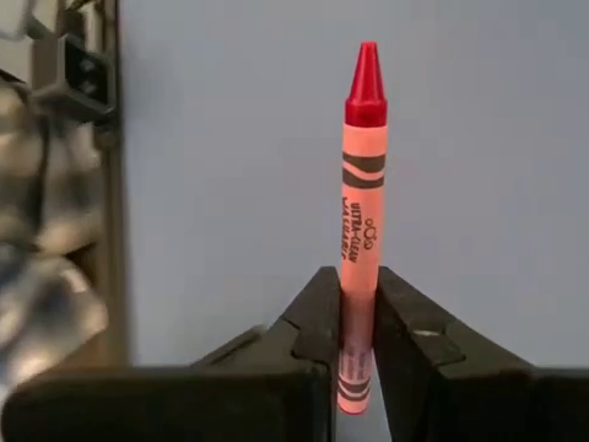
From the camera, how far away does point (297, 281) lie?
260 millimetres

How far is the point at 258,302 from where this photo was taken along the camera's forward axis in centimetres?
26.5

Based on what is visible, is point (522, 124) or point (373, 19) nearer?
point (522, 124)

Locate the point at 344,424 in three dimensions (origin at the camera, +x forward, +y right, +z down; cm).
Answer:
(23.8, 3.0, 12.2)

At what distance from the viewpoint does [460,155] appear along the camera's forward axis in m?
0.243

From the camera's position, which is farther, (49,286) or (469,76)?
(49,286)

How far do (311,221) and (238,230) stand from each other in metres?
0.051

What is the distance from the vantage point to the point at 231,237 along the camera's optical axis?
0.277m

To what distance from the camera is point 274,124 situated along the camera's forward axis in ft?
0.919

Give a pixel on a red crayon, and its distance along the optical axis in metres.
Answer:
(361, 173), 0.079 metres

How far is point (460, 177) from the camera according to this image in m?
0.241

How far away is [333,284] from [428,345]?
0.029 metres

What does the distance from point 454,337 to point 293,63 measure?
10.07 inches

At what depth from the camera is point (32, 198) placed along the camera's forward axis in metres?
0.309

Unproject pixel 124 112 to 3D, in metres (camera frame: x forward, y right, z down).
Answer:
(0.316, -0.131, -0.084)

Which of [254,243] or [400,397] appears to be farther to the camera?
[254,243]

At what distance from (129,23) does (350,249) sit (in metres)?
0.326

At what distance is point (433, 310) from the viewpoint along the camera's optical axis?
7.5 centimetres
